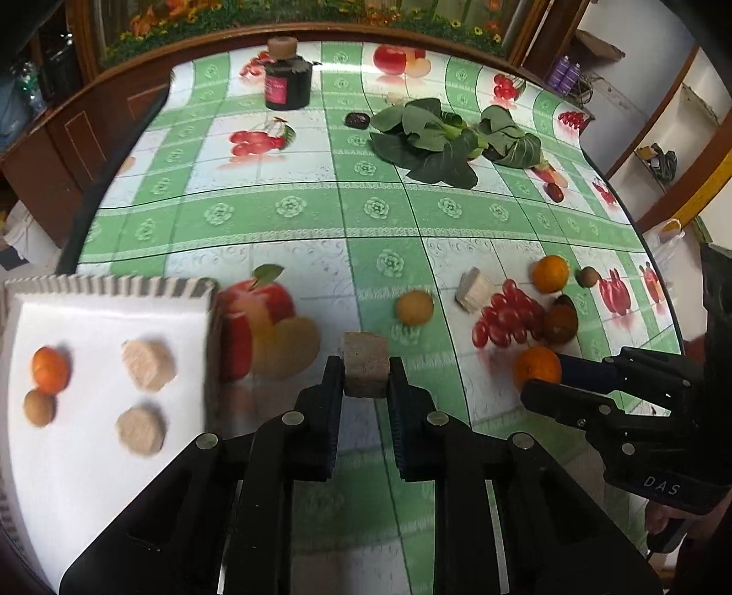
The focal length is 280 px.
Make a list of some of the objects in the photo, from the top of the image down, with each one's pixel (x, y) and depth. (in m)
- black bottle: [288, 78], 0.233 m
- dark date fruit: [359, 121], 0.260 m
- dark date fruit: [552, 190], 0.282 m
- brown round fruit: [588, 277], 0.218 m
- beige chunk: [474, 292], 0.174 m
- brown round fruit: [415, 307], 0.167 m
- brown round fruit: [560, 324], 0.172 m
- beige chunk: [365, 355], 0.111 m
- beige chunk: [150, 365], 0.118 m

